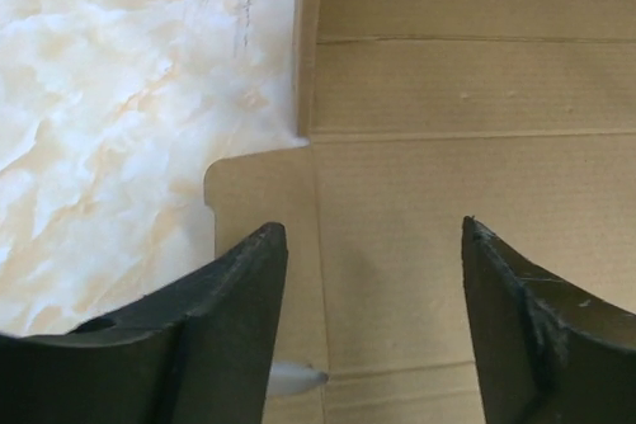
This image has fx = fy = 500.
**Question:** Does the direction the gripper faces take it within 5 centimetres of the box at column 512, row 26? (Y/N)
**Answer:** N

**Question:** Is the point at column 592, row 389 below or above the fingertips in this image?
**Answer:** below

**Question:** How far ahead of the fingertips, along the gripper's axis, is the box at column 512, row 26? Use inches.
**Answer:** 4.7 inches

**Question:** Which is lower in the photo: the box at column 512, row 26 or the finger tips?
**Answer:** the finger tips

